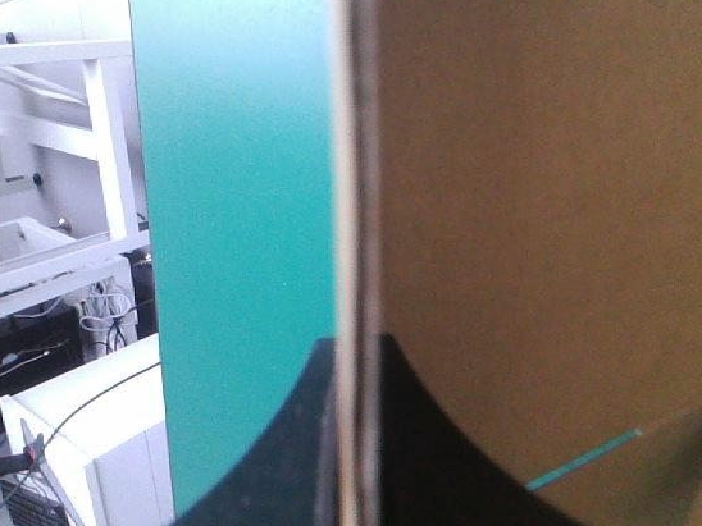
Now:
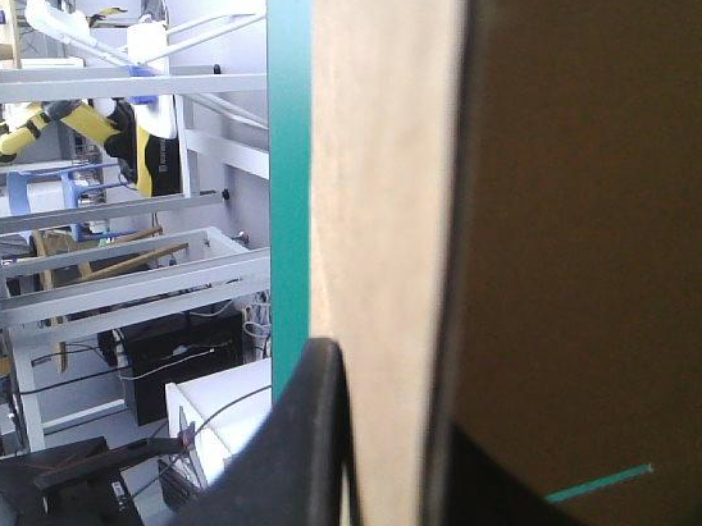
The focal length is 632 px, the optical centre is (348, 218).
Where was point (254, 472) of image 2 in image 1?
on the gripper
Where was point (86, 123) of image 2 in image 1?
out of view
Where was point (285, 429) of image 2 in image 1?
on the gripper
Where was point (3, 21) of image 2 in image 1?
out of view
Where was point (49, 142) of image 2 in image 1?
out of view
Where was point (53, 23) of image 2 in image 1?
out of view
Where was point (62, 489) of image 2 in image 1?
out of view
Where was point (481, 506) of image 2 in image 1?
on the gripper
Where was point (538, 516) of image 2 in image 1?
on the gripper
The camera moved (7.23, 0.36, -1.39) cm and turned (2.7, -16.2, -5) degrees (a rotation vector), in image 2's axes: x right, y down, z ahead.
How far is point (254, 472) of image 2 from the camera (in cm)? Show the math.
Same point in image 1: it moves with the camera, so can't triangulate
Depth by eye ≈ 7.5 cm
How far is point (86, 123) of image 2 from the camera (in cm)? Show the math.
Same point in image 1: out of view, so can't triangulate
Depth by eye ≈ 301.4 cm
